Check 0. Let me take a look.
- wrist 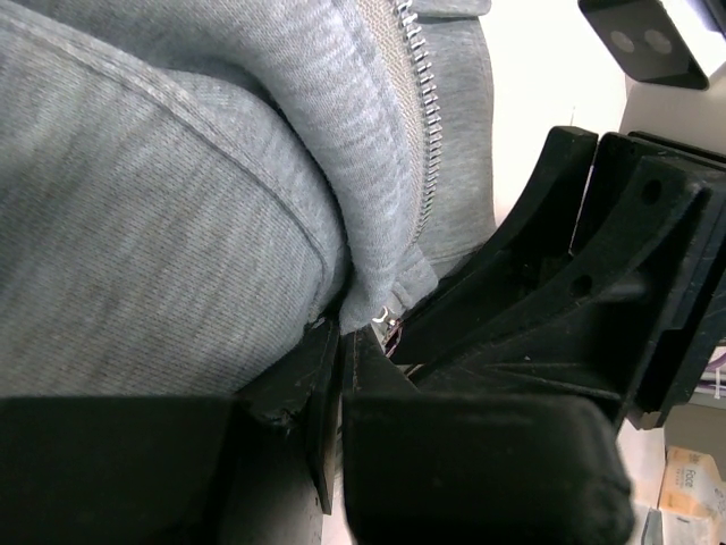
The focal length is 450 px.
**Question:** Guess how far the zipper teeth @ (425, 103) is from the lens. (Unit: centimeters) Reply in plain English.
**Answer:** The depth is 13.1 centimetres.

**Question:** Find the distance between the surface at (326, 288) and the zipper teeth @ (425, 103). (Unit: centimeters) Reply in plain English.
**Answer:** The distance is about 6.3 centimetres.

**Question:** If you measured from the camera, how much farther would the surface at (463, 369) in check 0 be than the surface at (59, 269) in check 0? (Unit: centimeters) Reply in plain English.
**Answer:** The surface at (463, 369) in check 0 is 8.4 centimetres farther back.

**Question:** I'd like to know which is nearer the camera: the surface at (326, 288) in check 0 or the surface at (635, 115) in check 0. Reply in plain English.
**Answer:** Closer: the surface at (326, 288) in check 0

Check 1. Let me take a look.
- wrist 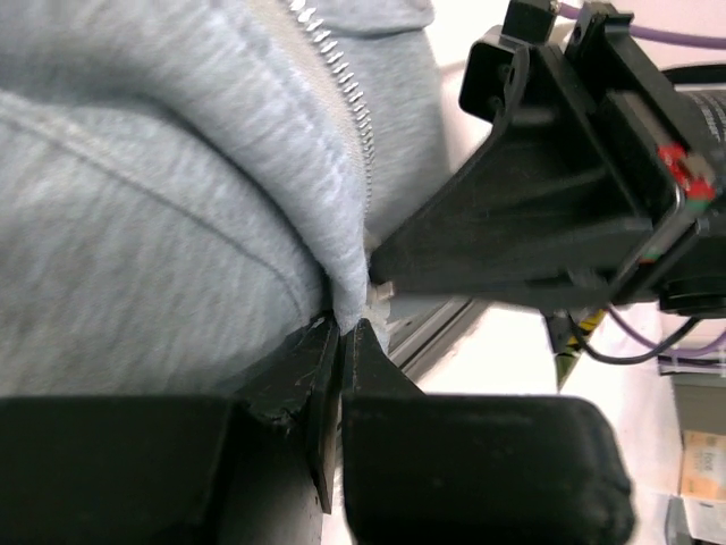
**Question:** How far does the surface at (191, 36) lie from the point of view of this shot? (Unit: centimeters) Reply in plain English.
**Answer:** 8.2 centimetres.

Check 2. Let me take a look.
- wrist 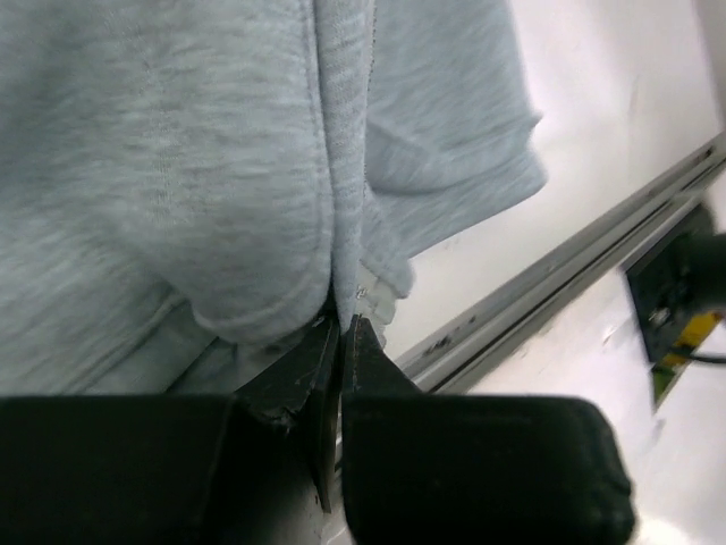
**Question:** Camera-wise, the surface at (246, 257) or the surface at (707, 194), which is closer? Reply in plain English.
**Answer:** Should be the surface at (246, 257).

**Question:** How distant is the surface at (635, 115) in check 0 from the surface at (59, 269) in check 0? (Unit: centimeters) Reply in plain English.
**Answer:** It's about 20.2 centimetres.

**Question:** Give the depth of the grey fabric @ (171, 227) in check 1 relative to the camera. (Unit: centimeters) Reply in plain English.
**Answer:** It's 9.3 centimetres away.

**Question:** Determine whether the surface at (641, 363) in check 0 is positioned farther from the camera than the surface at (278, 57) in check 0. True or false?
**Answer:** true

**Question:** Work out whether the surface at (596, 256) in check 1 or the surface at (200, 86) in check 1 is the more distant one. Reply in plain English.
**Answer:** The surface at (596, 256) in check 1, I'd say.

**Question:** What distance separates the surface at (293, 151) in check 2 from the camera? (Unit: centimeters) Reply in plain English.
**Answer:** Estimated at 11.3 centimetres.

